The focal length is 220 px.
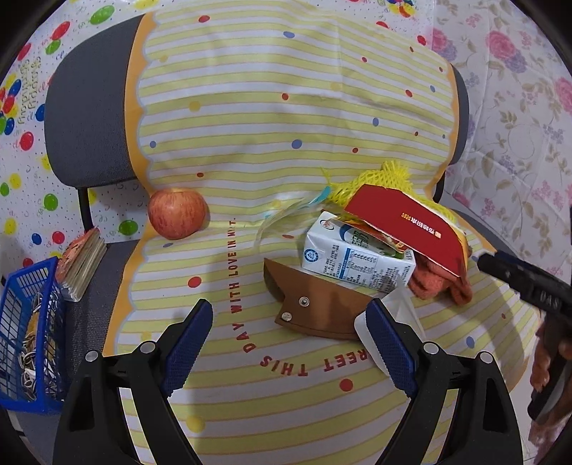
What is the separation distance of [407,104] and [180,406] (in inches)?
18.82

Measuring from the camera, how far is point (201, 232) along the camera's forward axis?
28.4cm

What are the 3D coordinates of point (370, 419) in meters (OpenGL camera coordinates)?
(0.058, -0.124, -0.111)

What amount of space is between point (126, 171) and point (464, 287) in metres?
0.45

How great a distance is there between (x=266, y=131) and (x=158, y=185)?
169mm

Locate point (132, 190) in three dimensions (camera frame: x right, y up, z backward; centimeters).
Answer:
(-32.9, 11.3, -37.1)

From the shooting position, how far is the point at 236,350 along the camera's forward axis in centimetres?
15.5

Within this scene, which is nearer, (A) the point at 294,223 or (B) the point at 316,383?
(B) the point at 316,383

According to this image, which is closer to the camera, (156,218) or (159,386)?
(159,386)

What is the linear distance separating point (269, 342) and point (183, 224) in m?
0.18

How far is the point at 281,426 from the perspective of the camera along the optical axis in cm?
11.0

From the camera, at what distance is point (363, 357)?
0.482 ft

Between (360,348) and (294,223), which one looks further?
(294,223)

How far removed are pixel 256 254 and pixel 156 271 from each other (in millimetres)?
119

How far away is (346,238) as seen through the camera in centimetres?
20.0

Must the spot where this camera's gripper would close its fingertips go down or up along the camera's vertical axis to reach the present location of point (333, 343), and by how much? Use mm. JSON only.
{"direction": "down", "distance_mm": 42}

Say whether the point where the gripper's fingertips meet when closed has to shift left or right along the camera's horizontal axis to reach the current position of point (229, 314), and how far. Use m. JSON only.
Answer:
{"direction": "left", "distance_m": 0.051}

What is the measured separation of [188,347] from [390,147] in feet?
1.26

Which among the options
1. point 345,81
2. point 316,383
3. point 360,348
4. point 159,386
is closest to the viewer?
point 159,386

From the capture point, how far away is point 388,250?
18.9 cm

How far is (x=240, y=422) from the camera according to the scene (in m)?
0.11

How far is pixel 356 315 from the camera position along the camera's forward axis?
0.544ft

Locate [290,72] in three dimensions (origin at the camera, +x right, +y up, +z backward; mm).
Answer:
(3, 212, -213)

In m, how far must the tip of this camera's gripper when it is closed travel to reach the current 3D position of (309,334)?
0.05

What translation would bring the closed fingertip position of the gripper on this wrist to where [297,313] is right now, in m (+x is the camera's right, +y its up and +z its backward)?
(0.008, -0.019, -0.035)

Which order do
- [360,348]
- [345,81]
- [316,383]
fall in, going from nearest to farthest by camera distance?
1. [316,383]
2. [360,348]
3. [345,81]

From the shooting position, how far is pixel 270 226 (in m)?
0.29
